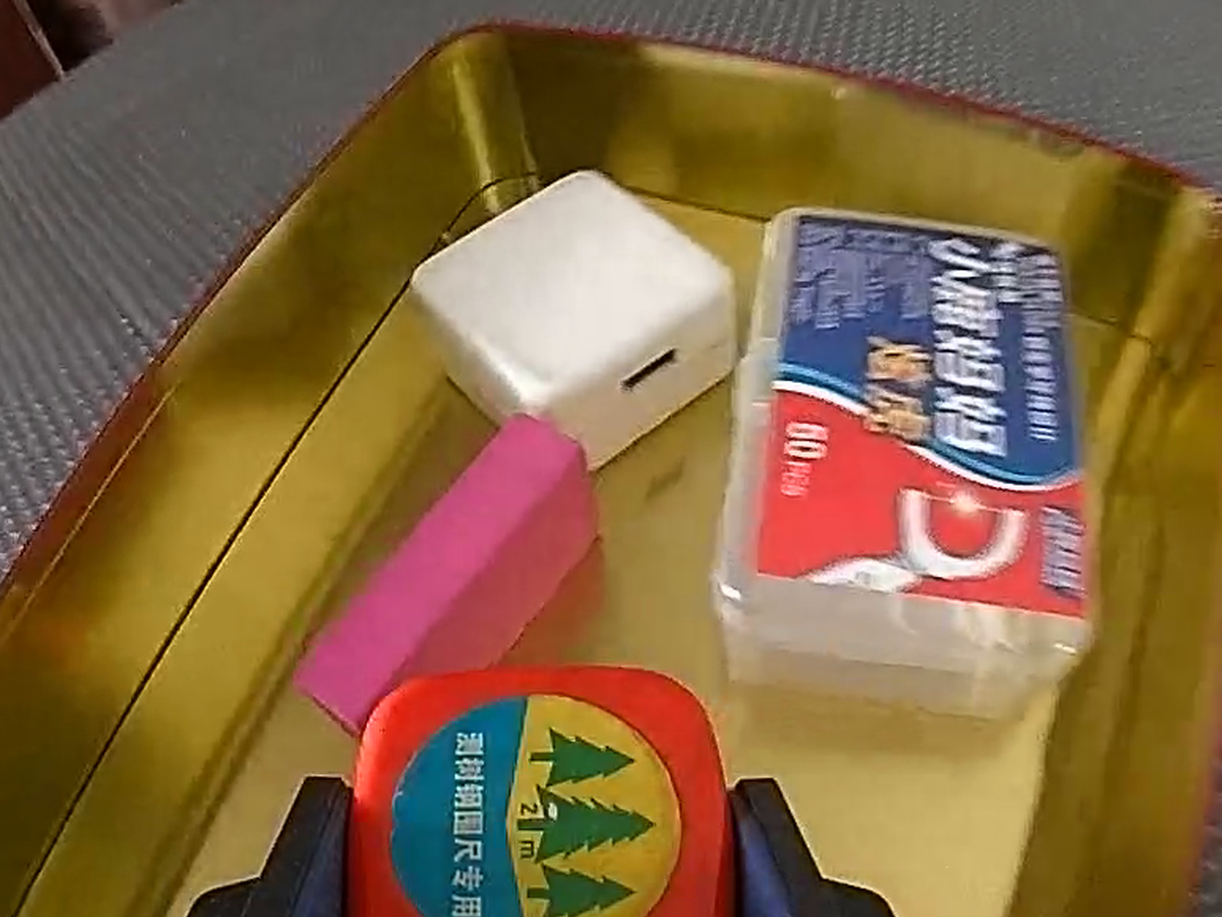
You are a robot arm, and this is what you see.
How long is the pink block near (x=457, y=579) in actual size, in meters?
~0.059m
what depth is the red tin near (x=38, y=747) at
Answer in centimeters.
~15.6cm
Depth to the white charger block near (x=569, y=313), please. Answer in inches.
~6.9in
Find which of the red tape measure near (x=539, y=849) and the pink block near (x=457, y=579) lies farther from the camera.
the pink block
